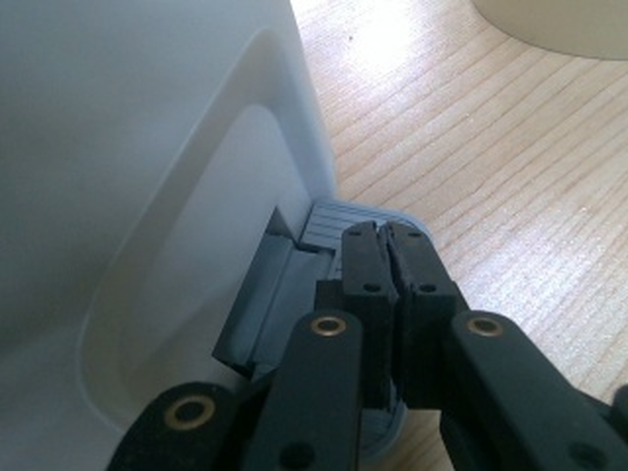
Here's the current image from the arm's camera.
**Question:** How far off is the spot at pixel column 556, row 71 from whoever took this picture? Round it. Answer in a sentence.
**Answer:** The camera is 15 cm from the spot at pixel column 556, row 71.

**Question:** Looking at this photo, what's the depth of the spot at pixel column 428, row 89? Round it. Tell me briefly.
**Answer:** Looks like 17 cm.

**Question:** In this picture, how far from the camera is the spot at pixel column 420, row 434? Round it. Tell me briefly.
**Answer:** 9 cm, roughly.

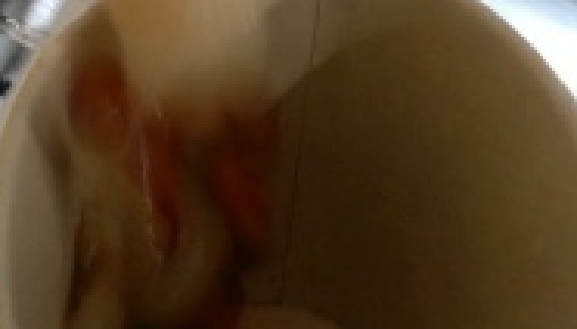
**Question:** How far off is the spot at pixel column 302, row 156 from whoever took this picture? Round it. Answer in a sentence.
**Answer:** The camera is 14 cm from the spot at pixel column 302, row 156.

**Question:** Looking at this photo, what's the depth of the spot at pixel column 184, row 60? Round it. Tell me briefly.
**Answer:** Looks like 10 cm.

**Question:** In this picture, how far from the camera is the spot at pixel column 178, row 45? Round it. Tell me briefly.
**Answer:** 10 cm, roughly.

